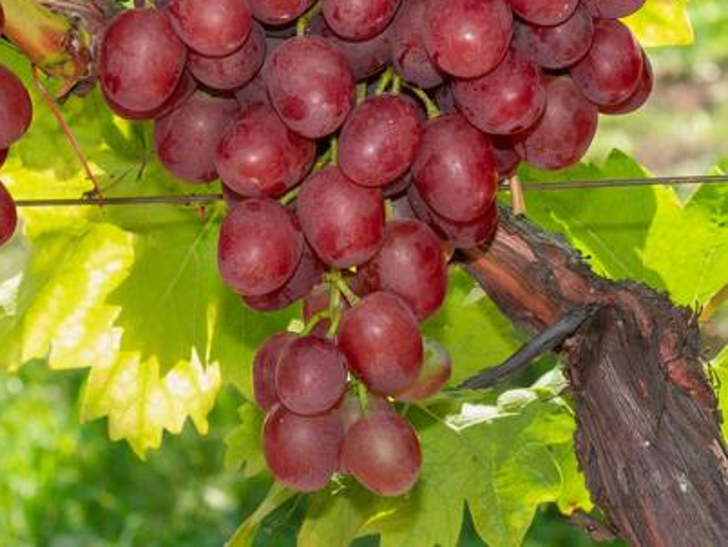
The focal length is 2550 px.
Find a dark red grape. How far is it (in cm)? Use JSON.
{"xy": [455, 169], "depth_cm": 65.0}
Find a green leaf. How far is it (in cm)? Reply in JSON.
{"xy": [603, 216], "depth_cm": 82.9}
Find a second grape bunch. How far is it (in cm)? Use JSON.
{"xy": [359, 11], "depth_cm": 64.5}
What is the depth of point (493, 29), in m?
0.636
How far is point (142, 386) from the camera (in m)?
0.906
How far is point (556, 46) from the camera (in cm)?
65.7
